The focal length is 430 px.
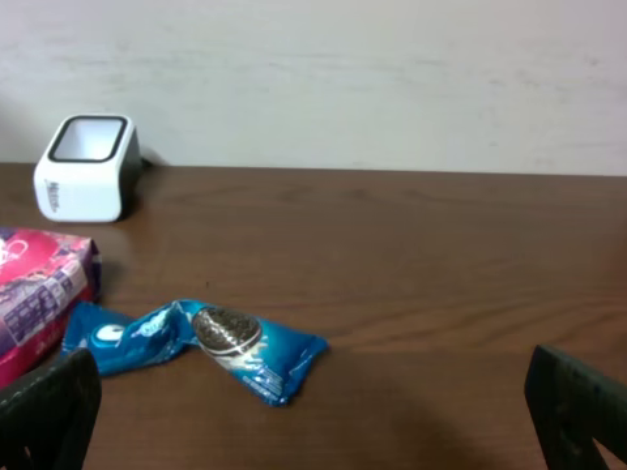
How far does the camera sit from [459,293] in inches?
14.67

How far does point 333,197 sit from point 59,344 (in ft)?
1.084

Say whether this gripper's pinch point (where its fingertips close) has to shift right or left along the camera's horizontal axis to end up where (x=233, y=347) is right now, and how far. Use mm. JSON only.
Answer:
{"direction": "left", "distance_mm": 49}

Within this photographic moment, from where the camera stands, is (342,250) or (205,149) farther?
(205,149)

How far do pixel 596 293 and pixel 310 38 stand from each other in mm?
410

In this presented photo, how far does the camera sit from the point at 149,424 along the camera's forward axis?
0.848 ft

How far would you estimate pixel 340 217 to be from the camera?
48.1 centimetres

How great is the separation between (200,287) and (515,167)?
1.555 ft

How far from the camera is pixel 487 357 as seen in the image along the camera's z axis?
0.311m

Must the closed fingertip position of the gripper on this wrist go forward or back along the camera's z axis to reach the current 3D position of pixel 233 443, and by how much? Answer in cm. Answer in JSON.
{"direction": "forward", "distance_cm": 15.4}

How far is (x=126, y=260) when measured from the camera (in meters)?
0.403

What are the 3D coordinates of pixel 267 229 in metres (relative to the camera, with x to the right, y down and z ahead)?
(-0.050, -0.006, 0.455)

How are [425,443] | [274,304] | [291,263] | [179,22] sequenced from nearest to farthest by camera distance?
1. [425,443]
2. [274,304]
3. [291,263]
4. [179,22]

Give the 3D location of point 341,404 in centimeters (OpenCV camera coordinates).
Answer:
(1.8, 11.0, 27.5)

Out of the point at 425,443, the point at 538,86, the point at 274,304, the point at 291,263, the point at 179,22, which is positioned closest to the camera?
the point at 425,443

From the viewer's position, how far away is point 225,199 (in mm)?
511

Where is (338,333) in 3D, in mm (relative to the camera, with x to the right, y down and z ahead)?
(20, 76, 327)

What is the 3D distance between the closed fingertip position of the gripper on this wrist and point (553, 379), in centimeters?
5.2

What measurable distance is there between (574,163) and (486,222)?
23.0cm

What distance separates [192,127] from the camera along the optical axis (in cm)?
56.5

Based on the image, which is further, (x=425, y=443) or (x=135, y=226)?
(x=135, y=226)

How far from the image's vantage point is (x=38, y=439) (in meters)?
0.073

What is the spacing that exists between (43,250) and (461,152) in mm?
511

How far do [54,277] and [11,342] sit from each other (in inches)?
1.97

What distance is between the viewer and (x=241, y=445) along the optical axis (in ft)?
0.816

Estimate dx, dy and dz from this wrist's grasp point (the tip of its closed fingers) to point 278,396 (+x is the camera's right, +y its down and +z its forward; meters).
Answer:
(-0.020, 0.066, 0.169)

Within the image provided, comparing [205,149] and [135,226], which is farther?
[205,149]
